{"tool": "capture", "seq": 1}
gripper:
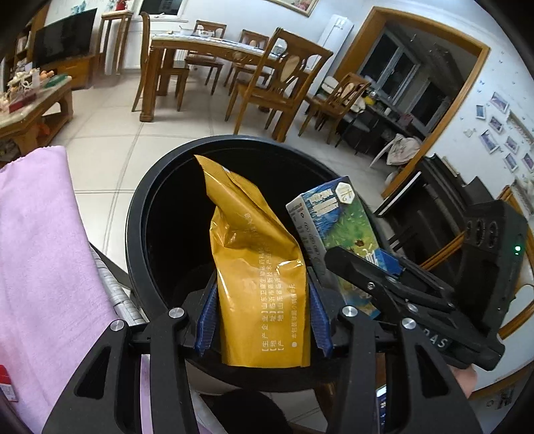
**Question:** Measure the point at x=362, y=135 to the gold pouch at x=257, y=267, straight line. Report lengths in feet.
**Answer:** 9.9

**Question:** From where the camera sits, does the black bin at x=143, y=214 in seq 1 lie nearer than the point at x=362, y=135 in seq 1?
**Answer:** Yes.

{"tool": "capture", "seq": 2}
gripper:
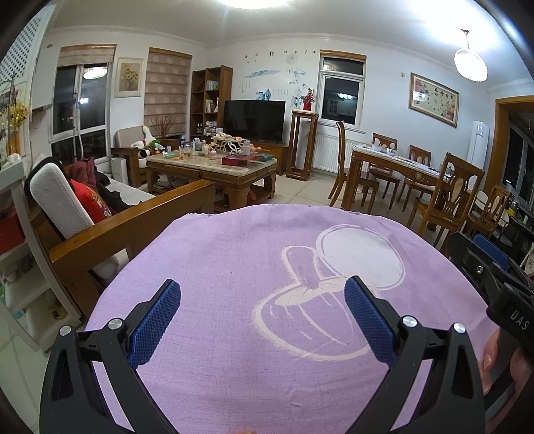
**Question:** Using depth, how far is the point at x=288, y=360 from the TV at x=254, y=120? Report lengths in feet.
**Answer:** 12.1

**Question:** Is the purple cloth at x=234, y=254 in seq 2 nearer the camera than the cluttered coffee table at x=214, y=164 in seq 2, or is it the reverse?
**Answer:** purple cloth

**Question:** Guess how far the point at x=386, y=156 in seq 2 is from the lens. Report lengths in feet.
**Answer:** 5.2

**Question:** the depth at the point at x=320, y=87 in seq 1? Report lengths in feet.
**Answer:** 8.6

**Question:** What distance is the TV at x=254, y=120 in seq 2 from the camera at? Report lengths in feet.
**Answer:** 10.8

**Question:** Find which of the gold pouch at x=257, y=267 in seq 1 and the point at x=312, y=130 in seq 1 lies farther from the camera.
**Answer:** point at x=312, y=130 in seq 1

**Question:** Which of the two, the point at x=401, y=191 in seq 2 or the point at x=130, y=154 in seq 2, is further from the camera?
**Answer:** point at x=401, y=191 in seq 2

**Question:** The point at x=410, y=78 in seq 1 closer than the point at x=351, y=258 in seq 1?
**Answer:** No.

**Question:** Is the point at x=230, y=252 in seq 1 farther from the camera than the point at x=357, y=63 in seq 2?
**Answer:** No.

